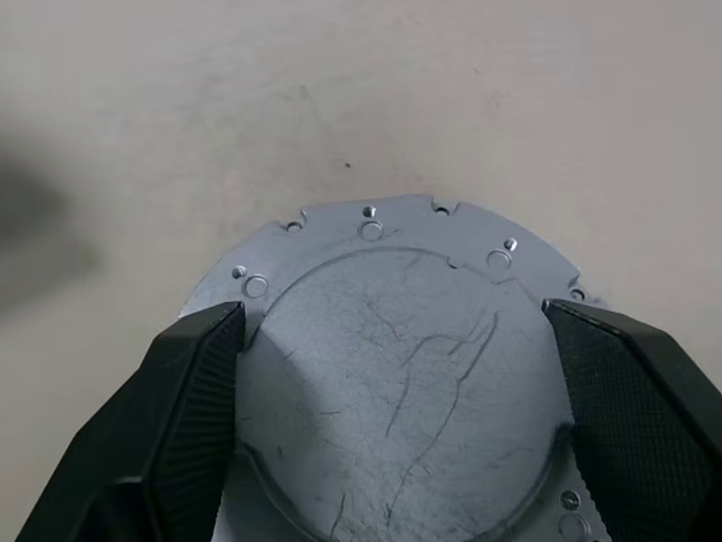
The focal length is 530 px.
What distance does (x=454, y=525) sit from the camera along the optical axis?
8.2 centimetres

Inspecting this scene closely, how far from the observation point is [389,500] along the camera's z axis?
0.273 ft

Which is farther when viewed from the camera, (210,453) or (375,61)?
(375,61)

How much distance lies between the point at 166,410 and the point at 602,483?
63 millimetres

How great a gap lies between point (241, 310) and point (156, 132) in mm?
114

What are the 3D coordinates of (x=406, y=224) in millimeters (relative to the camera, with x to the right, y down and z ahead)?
(9, -9, 108)

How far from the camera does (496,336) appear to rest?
0.096 metres

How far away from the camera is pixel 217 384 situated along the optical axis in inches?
3.20

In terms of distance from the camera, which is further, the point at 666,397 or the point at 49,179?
the point at 49,179

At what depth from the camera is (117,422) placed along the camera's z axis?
0.061 meters

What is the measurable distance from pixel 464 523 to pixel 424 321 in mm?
33

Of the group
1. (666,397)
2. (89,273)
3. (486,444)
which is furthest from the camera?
(89,273)

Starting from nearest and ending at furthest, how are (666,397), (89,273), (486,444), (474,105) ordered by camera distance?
(666,397) → (486,444) → (89,273) → (474,105)

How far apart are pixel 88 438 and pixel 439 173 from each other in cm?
13.0

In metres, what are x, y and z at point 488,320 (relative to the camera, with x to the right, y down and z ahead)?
(0.023, 0.009, 0.098)

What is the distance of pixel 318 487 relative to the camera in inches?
3.31

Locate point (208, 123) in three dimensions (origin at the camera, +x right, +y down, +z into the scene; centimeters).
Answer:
(-5.4, -5.2, 18.4)

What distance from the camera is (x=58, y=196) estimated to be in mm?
169

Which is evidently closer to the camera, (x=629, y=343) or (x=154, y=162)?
(x=629, y=343)

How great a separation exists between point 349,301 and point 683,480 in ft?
0.185

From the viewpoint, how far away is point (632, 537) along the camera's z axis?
72 mm

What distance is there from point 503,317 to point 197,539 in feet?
0.202

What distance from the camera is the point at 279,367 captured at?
94 millimetres
